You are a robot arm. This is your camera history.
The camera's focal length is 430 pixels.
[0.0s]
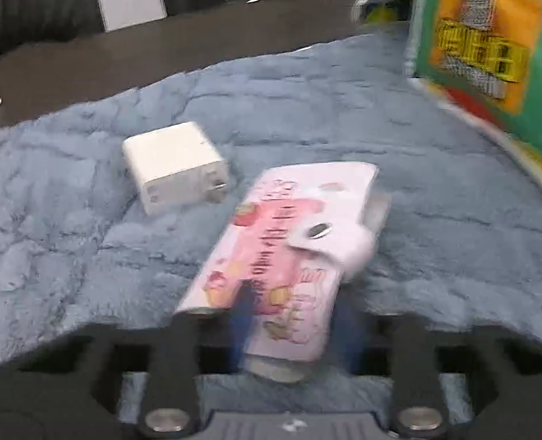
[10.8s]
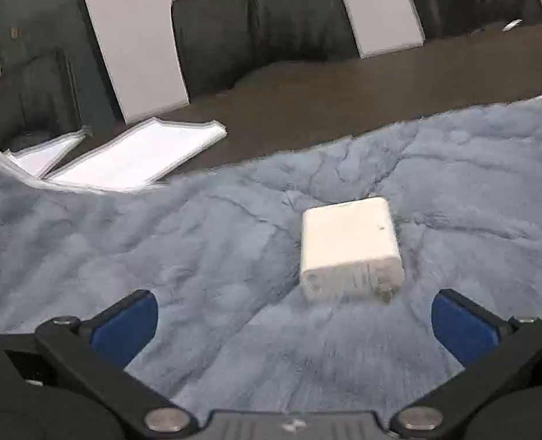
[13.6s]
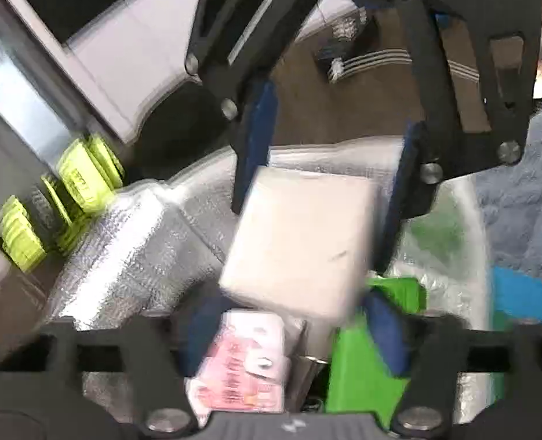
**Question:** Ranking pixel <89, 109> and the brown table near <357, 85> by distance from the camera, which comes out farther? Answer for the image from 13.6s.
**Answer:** pixel <89, 109>

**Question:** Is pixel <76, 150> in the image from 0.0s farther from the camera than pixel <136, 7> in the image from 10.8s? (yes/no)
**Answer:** no

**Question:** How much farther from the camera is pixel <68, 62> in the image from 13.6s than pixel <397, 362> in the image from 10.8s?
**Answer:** 185.6cm

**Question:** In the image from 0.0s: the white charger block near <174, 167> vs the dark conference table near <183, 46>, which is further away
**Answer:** the dark conference table

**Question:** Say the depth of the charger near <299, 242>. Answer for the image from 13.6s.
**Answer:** 13.1cm

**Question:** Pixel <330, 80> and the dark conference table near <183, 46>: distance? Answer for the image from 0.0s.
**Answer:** 27.4cm

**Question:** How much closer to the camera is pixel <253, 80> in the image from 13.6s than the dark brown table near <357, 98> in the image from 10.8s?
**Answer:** 36.4cm

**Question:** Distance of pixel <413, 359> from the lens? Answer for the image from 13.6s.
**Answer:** 9.0cm

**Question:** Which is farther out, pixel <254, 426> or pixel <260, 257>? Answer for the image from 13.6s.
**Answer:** pixel <260, 257>

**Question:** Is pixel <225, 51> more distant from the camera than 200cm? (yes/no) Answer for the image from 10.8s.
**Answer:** no

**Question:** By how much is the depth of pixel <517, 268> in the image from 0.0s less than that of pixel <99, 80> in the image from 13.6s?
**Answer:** 193.6cm

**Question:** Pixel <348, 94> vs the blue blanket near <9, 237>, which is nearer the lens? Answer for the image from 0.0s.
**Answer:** the blue blanket near <9, 237>

